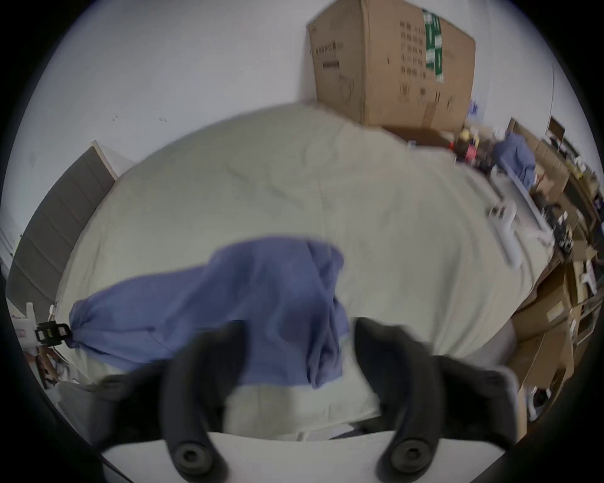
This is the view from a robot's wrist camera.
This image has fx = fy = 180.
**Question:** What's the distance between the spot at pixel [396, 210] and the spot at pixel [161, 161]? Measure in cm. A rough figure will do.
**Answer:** That's roughly 92 centimeters.

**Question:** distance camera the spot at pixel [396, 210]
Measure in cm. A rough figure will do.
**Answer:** Roughly 27 centimeters from the viewpoint.

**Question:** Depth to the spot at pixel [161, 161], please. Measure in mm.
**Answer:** The depth is 598 millimeters.

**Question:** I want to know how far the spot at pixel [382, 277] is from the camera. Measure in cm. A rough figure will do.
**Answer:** Depth: 21 centimeters.

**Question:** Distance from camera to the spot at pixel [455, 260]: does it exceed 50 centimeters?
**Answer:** No

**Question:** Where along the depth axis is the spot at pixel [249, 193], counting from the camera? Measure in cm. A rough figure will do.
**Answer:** It's 33 centimeters away.

